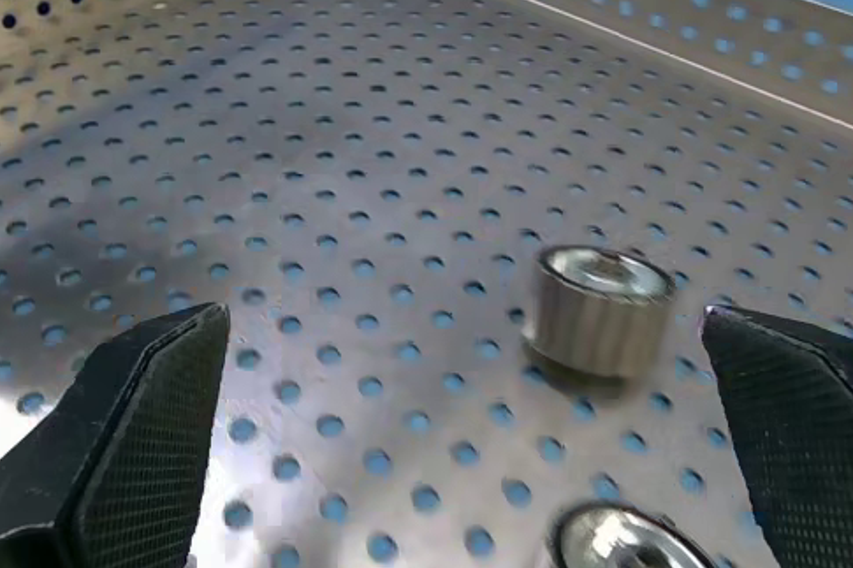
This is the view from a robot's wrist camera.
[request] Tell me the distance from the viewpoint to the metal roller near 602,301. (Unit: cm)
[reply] Close to 16.8 cm.
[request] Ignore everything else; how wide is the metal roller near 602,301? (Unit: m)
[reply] 0.032 m
